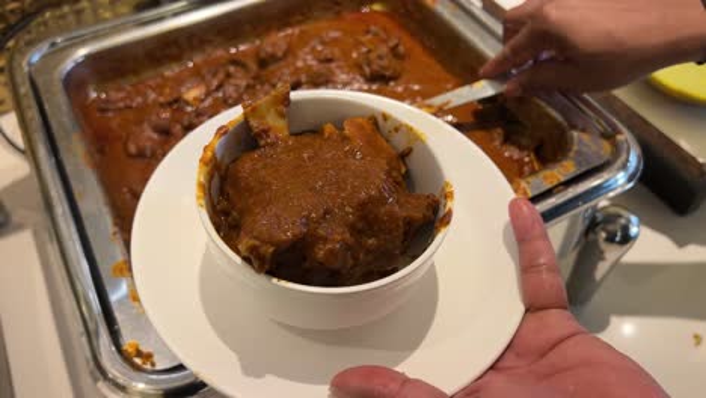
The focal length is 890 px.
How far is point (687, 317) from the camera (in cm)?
56.3
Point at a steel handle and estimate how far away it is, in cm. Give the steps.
Location: (601, 251)
Endpoints: (570, 303), (625, 210)
Size in the image = sqrt((625 - 570)^2 + (303 - 210)^2) = 108 px
Actual size ≈ 6.5 cm
Distance = focal length * actual size / size in the image = 890 * 6.5 / 108 = 53.6 cm
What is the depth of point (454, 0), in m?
0.628
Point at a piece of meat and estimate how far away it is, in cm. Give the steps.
Location: (322, 207)
Endpoints: (216, 208), (438, 204)
Size in the image = sqrt((438 - 216)^2 + (208 - 204)^2) = 222 px
Actual size ≈ 8.9 cm
Distance = focal length * actual size / size in the image = 890 * 8.9 / 222 = 35.7 cm
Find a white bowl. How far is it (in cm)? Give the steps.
Location: (308, 296)
Endpoints: (275, 320), (389, 100)
Size in the image = sqrt((389 - 275)^2 + (320 - 100)^2) = 248 px
Actual size ≈ 10.1 cm
Distance = focal length * actual size / size in the image = 890 * 10.1 / 248 = 36.2 cm
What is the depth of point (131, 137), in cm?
56.9
